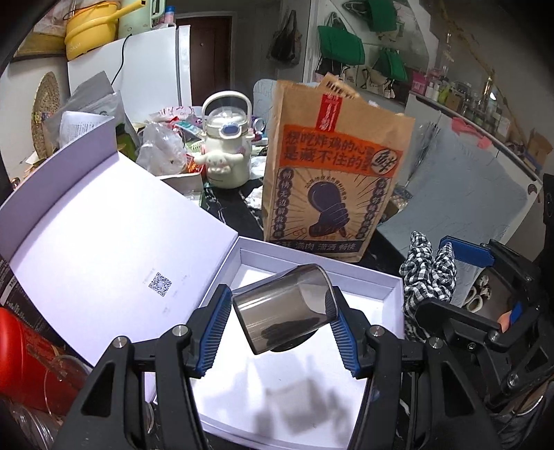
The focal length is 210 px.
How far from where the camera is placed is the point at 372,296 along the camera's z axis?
272 millimetres

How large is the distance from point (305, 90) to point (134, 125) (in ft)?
2.36

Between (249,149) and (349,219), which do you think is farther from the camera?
(249,149)

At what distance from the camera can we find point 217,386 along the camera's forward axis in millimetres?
184

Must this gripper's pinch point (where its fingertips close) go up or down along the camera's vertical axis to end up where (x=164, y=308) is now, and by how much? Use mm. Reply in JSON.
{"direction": "down", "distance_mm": 36}

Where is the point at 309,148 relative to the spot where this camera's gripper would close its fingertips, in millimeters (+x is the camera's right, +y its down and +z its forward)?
(32, -118, 63)

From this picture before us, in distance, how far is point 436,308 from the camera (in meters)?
0.08

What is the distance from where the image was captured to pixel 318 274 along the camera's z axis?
10.8 centimetres

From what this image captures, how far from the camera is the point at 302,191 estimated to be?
231 millimetres

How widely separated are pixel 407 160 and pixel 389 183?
1.49 m

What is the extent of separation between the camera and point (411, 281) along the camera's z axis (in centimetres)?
9.9

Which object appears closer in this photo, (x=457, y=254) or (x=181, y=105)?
(x=457, y=254)

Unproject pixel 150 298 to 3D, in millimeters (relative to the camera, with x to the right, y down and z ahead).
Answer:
(-121, 62, 172)

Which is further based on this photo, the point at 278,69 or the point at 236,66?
the point at 236,66

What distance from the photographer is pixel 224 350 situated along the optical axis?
0.707 ft

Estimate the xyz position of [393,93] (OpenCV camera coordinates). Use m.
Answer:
(1.329, -1.590, 1.746)

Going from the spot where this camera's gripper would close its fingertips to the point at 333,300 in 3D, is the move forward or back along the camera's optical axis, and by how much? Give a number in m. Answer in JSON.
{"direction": "back", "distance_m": 0.031}

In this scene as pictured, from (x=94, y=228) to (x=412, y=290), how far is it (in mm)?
283

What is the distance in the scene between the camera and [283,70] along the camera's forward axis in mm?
1745

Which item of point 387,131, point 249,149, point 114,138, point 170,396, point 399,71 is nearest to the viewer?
point 170,396

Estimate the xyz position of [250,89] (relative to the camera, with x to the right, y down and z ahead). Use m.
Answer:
(-0.355, -2.024, 2.460)

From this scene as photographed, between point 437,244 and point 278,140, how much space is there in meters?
0.75

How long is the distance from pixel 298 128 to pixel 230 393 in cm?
27.9

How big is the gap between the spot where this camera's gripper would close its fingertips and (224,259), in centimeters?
12.6

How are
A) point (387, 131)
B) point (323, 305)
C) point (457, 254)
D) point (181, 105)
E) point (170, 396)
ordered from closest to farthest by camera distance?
point (170, 396), point (323, 305), point (457, 254), point (387, 131), point (181, 105)

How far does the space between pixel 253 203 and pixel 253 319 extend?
329 millimetres

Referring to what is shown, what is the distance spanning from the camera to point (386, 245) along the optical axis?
1.174 feet
